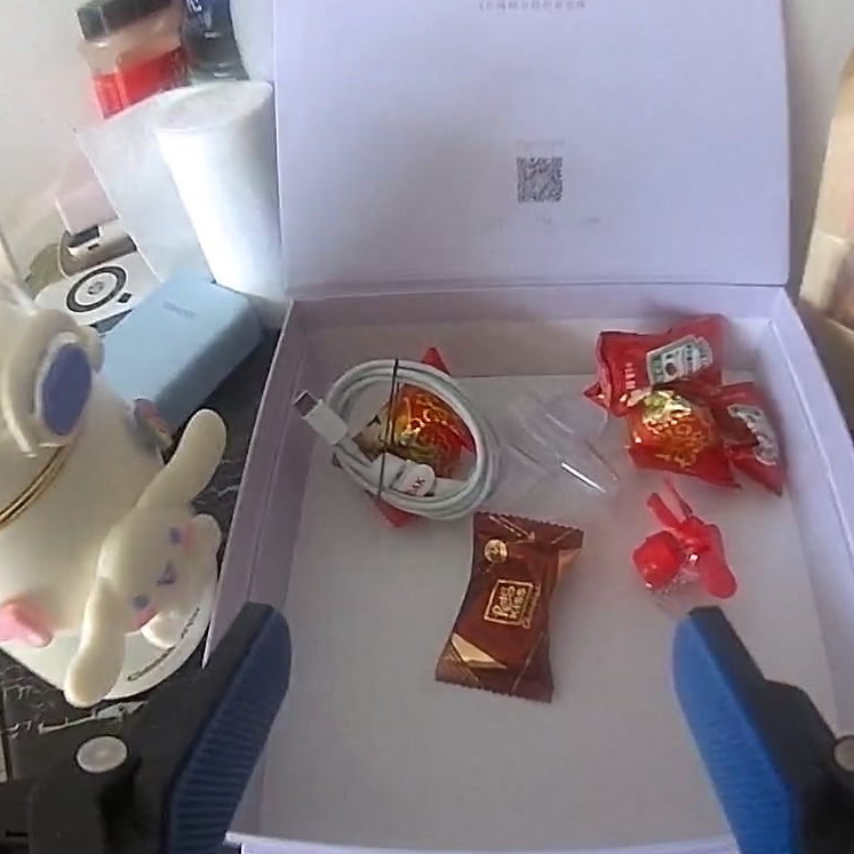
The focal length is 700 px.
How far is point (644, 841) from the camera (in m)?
0.20
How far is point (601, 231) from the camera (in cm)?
28.1
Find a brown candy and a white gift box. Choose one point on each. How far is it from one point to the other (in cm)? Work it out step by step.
Brown candy: at (497, 648), depth ≈ 23.9 cm
White gift box: at (529, 61), depth ≈ 25.9 cm
Offset in the image plane ≈ 22.7 cm
Depth offset = 25.9 − 23.9 = 2.0 cm
Straight-line distance = √(offset in the image plane² + depth offset²) = √(22.7² + 2.0²) = 22.8 cm
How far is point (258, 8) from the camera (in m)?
0.26
